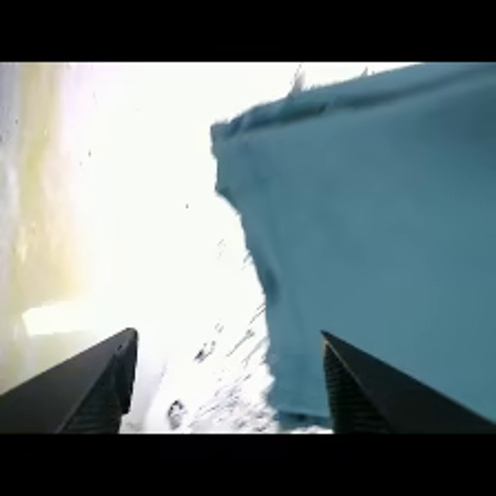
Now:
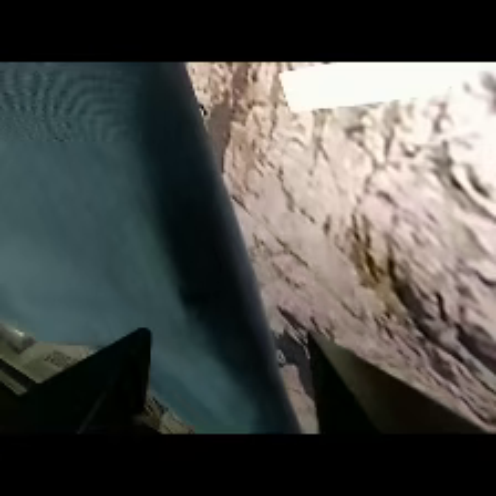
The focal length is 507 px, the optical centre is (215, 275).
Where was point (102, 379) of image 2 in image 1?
on the gripper
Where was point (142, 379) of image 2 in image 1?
on the gripper
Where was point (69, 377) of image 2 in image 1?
on the gripper
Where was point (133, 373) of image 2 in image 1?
on the gripper
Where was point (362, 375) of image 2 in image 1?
on the gripper
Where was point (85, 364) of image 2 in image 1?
on the gripper
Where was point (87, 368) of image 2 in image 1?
on the gripper
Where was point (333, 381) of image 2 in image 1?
on the gripper
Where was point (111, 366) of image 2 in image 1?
on the gripper
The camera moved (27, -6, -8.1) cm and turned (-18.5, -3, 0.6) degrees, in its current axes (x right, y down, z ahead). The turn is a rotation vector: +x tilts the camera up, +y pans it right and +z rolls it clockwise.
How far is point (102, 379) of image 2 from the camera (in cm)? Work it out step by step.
In image 1: it moves with the camera, so can't triangulate
Estimated depth ≈ 12.4 cm
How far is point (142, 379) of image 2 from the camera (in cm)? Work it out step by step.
In image 1: it moves with the camera, so can't triangulate
Estimated depth ≈ 15.7 cm
